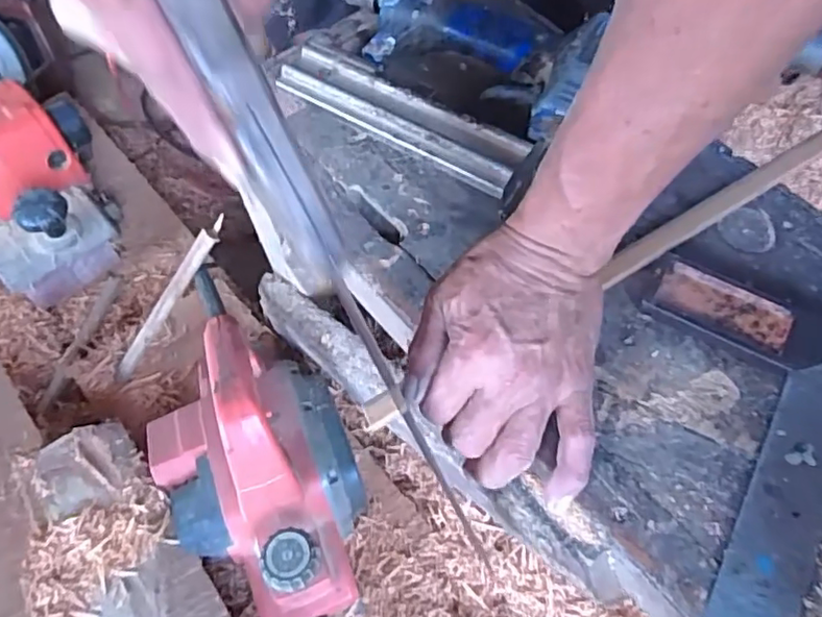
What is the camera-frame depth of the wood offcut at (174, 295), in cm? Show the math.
Edge pixels: (223, 214), (116, 380)
Physical size parallel to the image plane: about 18.4 cm
Apparent size = sqrt((223 - 116)^2 + (380 - 214)^2) = 197 px
Focal length: about 620 px
Depth = focal length * physical size / apparent size = 620 * 18.4 / 197 = 57.9 cm
